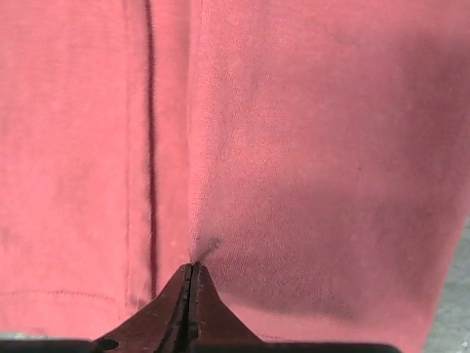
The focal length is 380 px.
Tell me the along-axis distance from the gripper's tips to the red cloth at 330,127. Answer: ~0.028 m
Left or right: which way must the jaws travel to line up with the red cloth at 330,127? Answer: right
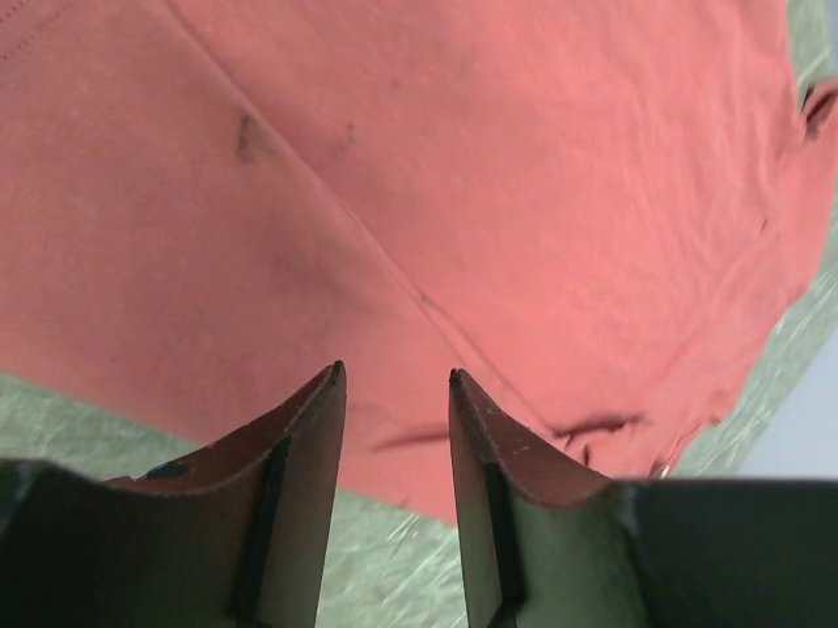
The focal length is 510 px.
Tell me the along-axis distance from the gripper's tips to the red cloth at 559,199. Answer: ~0.145 m
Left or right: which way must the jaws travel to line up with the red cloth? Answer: right
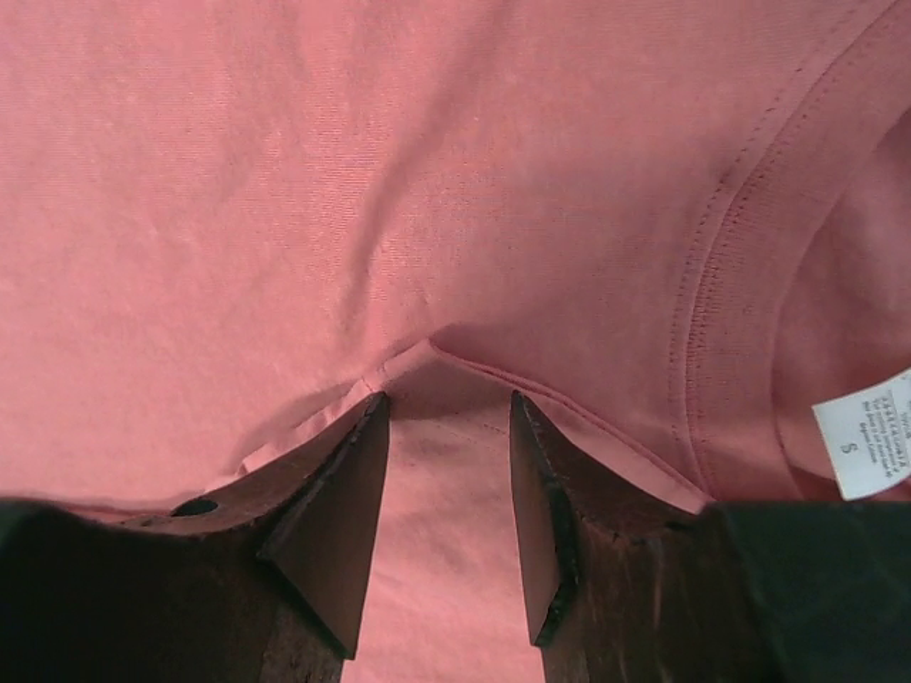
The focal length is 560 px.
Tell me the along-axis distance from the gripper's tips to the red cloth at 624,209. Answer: ~0.028 m
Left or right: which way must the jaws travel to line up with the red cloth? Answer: right
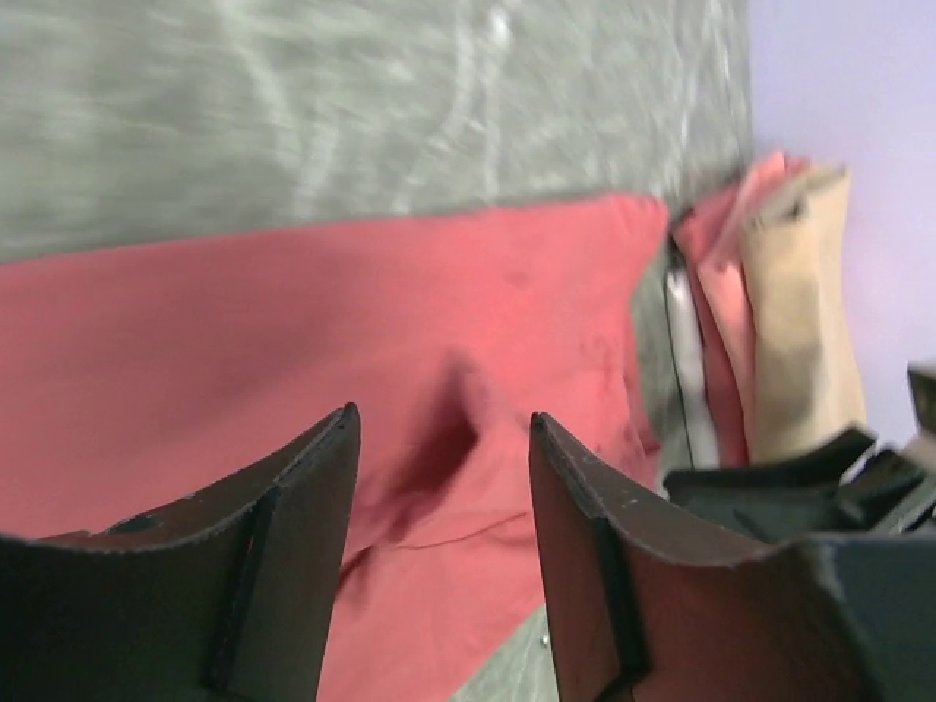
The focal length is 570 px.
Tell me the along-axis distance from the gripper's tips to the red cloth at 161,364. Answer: ~0.035 m
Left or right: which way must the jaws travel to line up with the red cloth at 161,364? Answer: left
